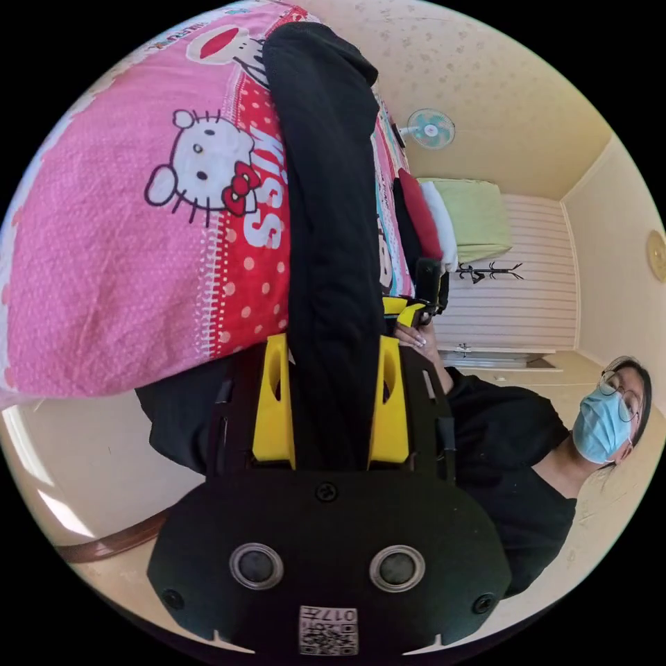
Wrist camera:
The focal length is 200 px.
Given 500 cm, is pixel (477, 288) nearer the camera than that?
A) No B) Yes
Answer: B)
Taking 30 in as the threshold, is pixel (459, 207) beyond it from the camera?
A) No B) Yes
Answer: B)
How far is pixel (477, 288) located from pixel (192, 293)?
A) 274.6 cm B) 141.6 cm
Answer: A)
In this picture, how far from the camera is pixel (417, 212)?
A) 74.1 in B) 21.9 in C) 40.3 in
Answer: B)
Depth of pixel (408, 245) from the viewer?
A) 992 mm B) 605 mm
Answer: B)
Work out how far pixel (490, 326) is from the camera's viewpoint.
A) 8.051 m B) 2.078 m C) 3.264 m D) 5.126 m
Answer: B)
